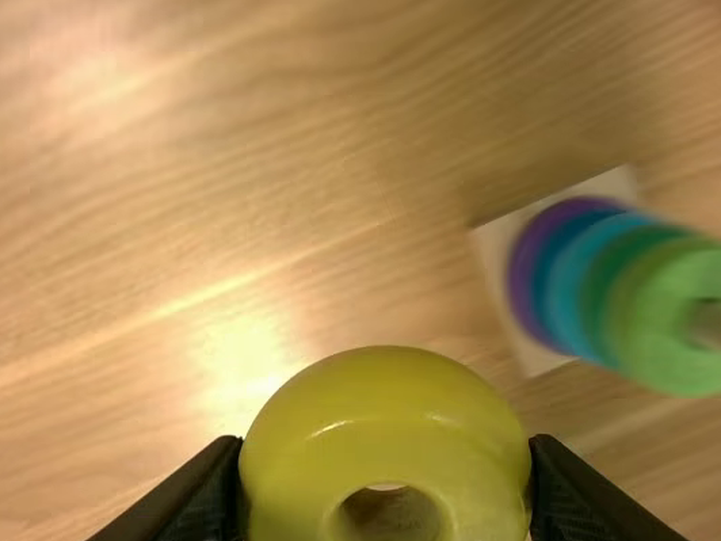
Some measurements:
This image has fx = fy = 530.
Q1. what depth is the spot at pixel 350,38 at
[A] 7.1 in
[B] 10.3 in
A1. [B] 10.3 in

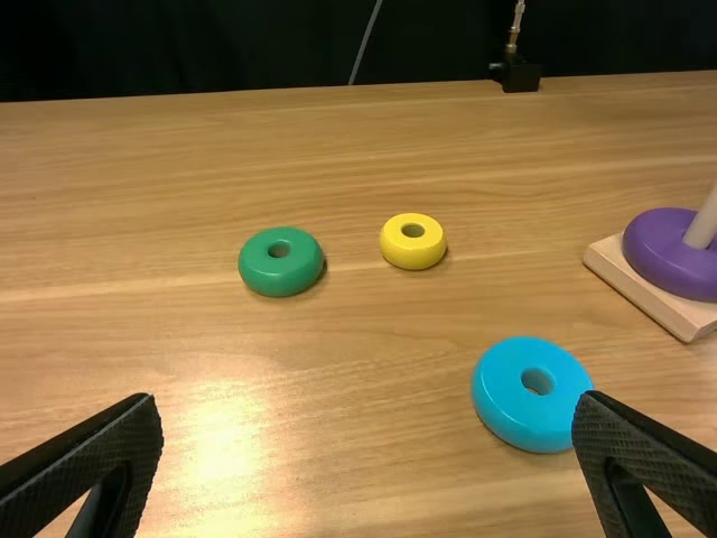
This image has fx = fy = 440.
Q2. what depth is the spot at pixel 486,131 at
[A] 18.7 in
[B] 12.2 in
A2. [A] 18.7 in

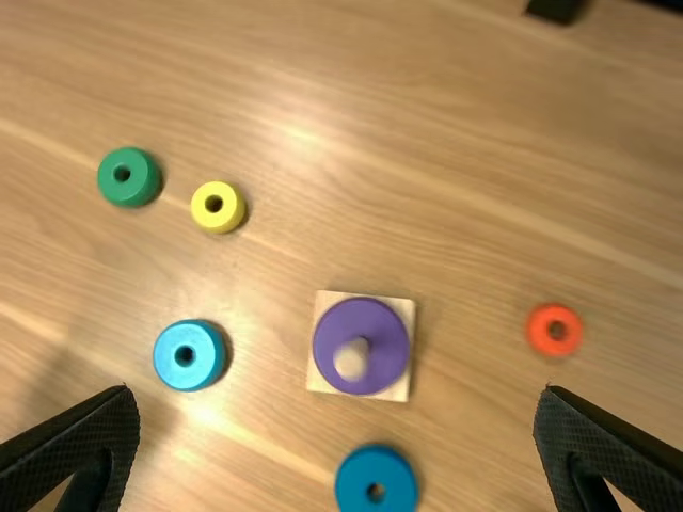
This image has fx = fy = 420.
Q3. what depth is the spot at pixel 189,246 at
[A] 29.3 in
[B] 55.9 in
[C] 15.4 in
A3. [C] 15.4 in

